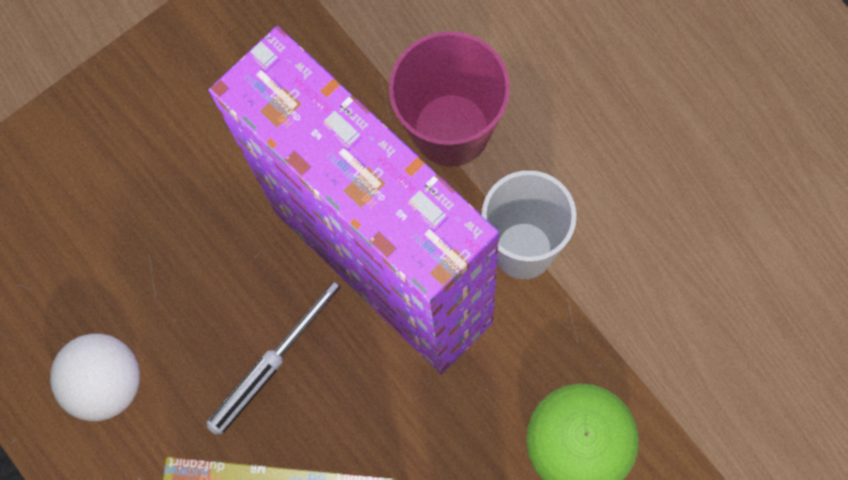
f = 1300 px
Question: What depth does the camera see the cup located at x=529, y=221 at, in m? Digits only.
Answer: 1.043

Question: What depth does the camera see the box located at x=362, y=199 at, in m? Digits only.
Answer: 0.773

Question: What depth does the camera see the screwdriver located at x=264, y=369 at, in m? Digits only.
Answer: 1.015

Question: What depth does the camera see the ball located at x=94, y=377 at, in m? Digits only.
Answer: 0.969

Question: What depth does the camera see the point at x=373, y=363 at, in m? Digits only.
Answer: 1.030

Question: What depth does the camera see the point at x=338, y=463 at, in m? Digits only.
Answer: 1.011

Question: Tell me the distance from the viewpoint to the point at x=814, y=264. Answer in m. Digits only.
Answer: 1.037

